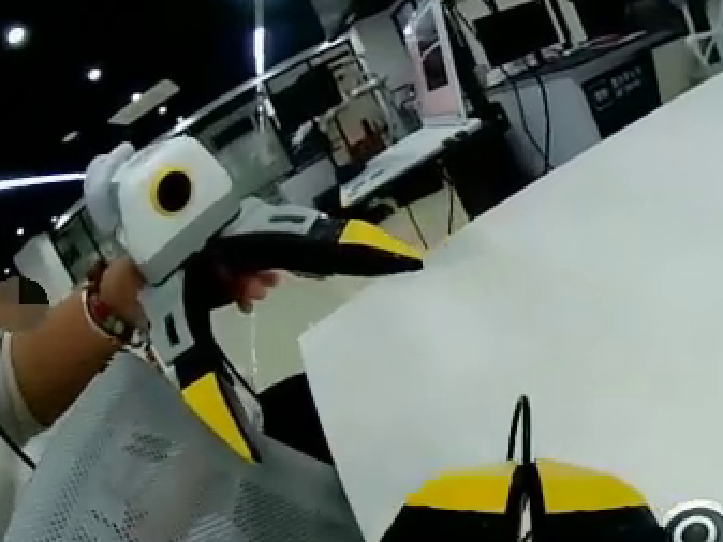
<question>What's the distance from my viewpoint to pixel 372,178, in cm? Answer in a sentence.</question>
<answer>From the viewpoint of this photo, pixel 372,178 is 77.6 cm away.</answer>
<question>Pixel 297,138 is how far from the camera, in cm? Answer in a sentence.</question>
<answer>The camera is separated from pixel 297,138 by 394.1 cm.</answer>
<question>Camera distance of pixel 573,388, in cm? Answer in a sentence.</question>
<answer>In this image, the depth of pixel 573,388 is roughly 27.5 cm.</answer>
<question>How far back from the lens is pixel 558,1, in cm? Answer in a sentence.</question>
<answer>Pixel 558,1 lies at roughly 340.7 cm from the camera.</answer>
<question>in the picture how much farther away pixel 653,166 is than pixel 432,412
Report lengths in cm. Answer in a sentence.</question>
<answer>From the camera, pixel 653,166 is more distant than pixel 432,412 by 14.3 cm.</answer>
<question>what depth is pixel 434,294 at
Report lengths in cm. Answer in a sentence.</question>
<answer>The camera sees pixel 434,294 at a depth of 51.3 cm.</answer>
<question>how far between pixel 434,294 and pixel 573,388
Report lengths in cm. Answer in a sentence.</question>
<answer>Measured point to point, pixel 434,294 and pixel 573,388 are 25.1 cm apart.</answer>
